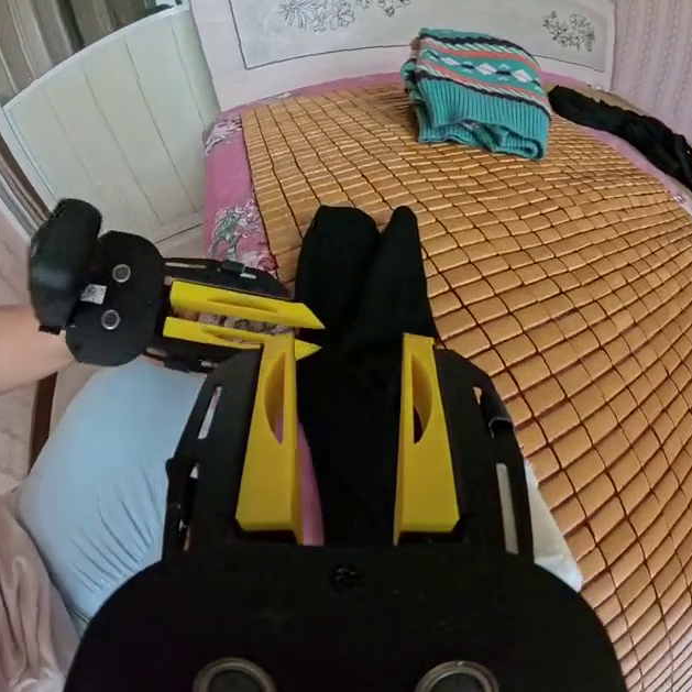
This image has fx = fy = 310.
Distance (the spot at (490, 538), the spot at (244, 157)) (centimetres): 61.8
depth order the spot at (289, 266) vs the spot at (244, 157) - farther: spot at (244, 157)
extra depth of the spot at (369, 94) over the spot at (490, 538) (centimetres): 60.2
the spot at (246, 306) camera range (centimetres): 18.4
